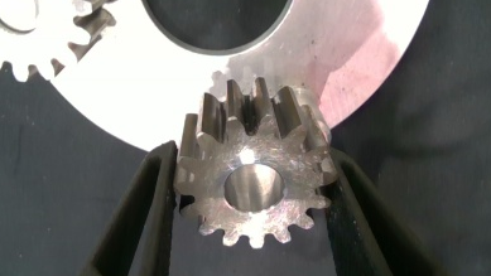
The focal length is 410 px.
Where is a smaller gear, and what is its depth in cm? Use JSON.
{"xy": [251, 183], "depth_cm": 11.0}
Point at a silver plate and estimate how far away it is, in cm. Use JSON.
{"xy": [364, 19], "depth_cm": 13.6}
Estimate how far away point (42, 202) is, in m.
0.183
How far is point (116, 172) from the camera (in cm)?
17.4
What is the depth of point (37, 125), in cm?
16.3
